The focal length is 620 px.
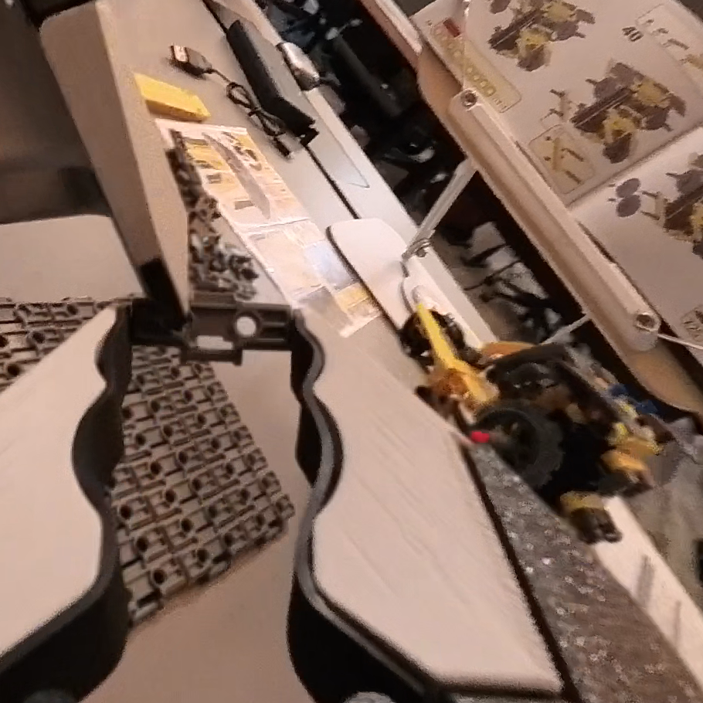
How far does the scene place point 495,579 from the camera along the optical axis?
0.077m

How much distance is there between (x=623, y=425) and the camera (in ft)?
0.920

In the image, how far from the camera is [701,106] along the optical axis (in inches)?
18.12

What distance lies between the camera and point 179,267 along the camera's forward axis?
13.4 centimetres

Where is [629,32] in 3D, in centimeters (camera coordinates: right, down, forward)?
(17.4, -21.1, 47.0)

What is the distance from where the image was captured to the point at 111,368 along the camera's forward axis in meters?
0.109

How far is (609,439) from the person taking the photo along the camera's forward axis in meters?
0.287

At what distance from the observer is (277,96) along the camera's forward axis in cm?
57.3

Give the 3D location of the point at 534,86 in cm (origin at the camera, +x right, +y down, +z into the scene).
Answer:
(11.6, -18.1, 47.3)

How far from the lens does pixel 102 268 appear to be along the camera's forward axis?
0.273 m

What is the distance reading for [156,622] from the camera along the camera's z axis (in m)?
0.194
